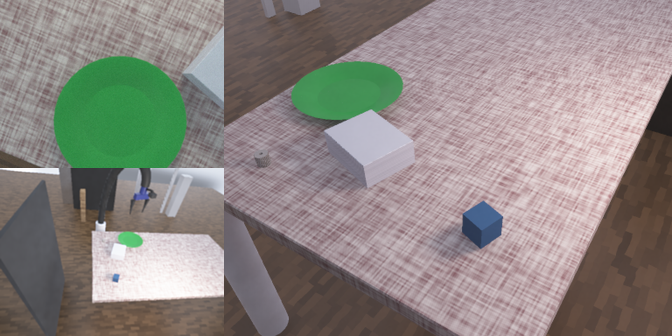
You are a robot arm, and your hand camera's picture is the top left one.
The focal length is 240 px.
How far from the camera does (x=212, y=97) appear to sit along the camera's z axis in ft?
1.276

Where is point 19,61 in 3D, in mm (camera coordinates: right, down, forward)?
(-153, -37, 403)

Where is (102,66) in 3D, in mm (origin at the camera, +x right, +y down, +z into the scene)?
(-14, -28, 387)

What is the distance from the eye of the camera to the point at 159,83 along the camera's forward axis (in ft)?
1.277

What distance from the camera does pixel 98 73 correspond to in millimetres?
390

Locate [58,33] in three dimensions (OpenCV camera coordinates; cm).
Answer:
(-8.9, -8.2, 40.1)

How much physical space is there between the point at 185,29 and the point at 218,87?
11.0cm

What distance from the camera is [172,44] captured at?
0.402 meters

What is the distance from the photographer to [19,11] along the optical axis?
400 mm

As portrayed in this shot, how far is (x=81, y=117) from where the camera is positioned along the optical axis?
401mm

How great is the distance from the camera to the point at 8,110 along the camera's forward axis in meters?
0.405

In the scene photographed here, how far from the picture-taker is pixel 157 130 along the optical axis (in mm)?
401

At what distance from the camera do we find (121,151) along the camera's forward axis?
1.324 ft

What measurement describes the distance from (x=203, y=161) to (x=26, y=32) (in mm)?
370
